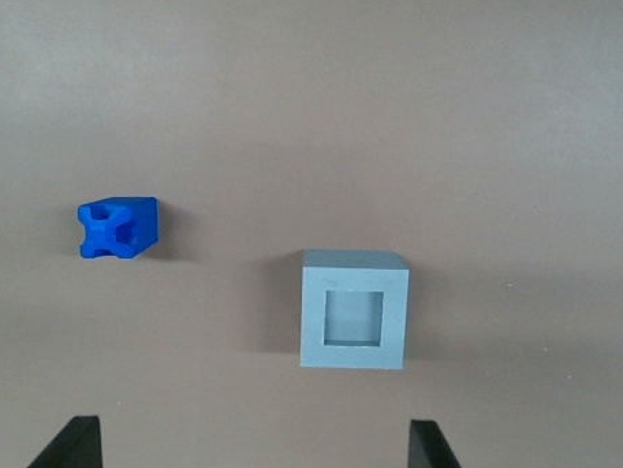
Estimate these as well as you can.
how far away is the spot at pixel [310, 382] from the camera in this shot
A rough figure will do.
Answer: 548 mm
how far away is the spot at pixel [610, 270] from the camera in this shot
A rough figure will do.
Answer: 536 mm
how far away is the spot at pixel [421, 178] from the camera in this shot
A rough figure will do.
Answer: 518 mm
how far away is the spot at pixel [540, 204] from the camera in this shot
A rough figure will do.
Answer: 524 mm
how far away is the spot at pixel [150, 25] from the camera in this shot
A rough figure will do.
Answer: 489 mm
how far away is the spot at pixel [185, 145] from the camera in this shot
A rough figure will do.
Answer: 507 mm
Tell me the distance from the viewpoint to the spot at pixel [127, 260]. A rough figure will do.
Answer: 523 mm
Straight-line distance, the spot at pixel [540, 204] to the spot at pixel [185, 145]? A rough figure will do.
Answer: 353 mm
